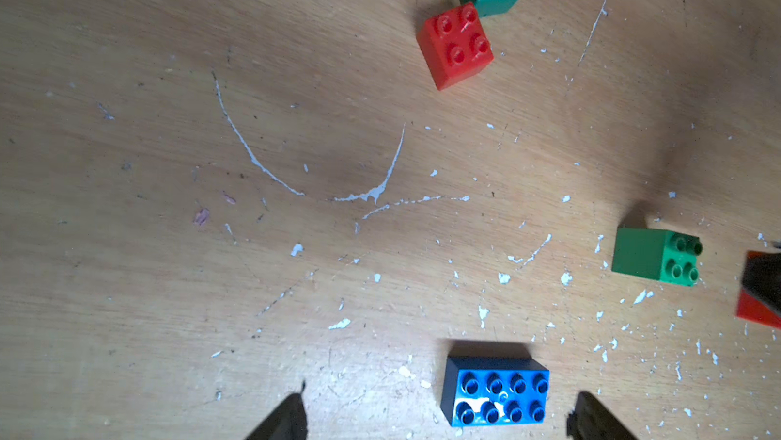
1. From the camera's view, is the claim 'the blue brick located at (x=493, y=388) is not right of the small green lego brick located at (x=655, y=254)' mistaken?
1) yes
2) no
2) no
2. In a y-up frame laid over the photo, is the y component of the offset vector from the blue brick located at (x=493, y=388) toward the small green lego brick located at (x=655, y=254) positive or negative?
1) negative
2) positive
2) positive
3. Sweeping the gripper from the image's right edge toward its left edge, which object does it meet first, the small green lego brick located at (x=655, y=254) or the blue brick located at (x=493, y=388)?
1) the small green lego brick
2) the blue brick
1) the small green lego brick
